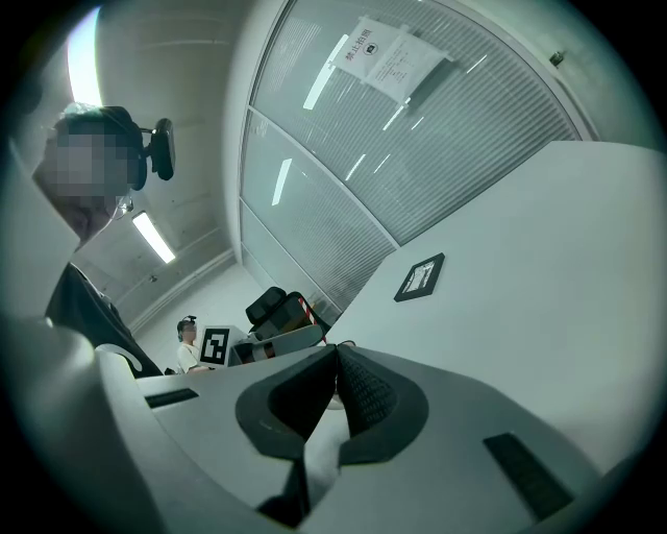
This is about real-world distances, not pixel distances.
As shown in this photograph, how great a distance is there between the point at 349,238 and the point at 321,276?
25.16 inches

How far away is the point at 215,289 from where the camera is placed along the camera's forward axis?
3007 millimetres

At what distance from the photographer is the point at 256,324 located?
1059 millimetres

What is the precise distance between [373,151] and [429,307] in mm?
788

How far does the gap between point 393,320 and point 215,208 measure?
11.305 feet

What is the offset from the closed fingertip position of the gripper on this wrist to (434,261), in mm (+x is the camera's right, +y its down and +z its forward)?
(278, -70, 291)

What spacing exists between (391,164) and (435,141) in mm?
235

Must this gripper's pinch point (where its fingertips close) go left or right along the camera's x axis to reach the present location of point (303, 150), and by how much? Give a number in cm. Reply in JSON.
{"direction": "left", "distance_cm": 20.6}

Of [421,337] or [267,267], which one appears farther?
[267,267]

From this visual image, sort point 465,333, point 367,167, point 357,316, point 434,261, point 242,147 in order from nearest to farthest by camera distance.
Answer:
point 465,333
point 434,261
point 357,316
point 367,167
point 242,147

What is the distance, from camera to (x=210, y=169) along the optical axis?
178.8 cm

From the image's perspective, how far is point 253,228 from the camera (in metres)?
1.961

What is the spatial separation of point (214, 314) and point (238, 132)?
10.840ft

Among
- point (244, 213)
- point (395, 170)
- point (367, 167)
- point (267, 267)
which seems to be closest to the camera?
point (395, 170)

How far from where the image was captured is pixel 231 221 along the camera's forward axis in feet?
7.459

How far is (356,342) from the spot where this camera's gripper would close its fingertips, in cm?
33.3

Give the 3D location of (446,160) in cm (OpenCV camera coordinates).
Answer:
(48.4, -47.1, 53.0)

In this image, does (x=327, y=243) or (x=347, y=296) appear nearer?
(x=327, y=243)

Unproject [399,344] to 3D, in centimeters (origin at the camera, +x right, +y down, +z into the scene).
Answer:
(12.0, 14.6, 26.9)

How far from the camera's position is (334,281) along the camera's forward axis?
1.533 metres

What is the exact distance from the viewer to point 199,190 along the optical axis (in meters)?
2.095

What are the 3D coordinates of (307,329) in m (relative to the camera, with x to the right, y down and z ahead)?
(-0.042, 0.092, 0.223)

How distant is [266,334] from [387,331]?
1.021 m

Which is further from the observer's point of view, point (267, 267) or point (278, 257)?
point (267, 267)

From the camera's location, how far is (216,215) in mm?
2656

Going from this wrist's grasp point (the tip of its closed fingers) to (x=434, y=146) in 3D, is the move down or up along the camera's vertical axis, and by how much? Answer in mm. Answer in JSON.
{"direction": "up", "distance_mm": 584}

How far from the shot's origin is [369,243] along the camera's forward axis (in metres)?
1.043
